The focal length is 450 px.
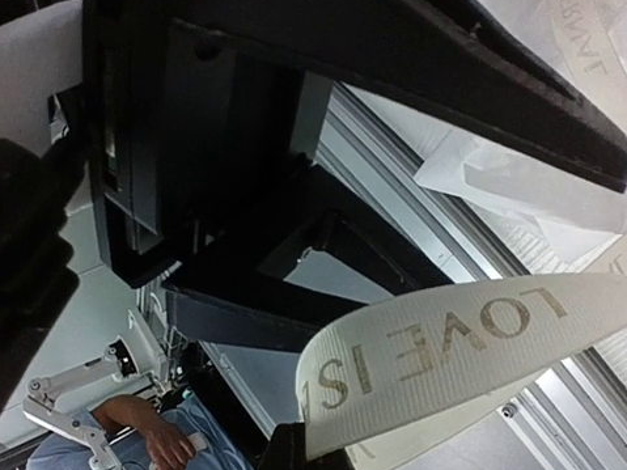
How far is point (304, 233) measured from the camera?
0.411ft

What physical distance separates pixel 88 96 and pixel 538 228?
0.264 metres

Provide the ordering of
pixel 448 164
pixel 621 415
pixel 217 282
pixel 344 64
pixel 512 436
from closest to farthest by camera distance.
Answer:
pixel 344 64 < pixel 217 282 < pixel 448 164 < pixel 621 415 < pixel 512 436

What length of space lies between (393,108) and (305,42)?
0.896 feet

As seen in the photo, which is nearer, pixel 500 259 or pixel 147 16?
pixel 147 16

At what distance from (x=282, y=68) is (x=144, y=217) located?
4.9cm

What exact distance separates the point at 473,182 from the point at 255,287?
0.142m

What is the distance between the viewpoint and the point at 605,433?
0.253m

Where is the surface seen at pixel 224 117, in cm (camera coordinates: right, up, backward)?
(-1.8, 2.4, -8.9)

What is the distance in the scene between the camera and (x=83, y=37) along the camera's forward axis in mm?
76

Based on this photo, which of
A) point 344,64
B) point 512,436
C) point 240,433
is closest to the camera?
point 344,64

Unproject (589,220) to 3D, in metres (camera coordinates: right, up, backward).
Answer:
(0.142, 0.006, -0.203)

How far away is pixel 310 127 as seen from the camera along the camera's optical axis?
0.415ft

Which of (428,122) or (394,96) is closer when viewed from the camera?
(394,96)

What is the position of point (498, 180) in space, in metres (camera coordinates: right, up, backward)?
(0.089, 0.026, -0.205)

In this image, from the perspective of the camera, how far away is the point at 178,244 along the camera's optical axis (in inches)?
4.32

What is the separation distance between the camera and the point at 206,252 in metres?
0.110

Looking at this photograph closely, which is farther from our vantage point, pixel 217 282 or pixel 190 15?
pixel 217 282

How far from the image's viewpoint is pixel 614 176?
0.063m

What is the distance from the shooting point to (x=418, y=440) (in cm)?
12.3

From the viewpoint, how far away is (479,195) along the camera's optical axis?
8.36 inches

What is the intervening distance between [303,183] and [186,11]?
79 millimetres

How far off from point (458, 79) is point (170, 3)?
4.5cm
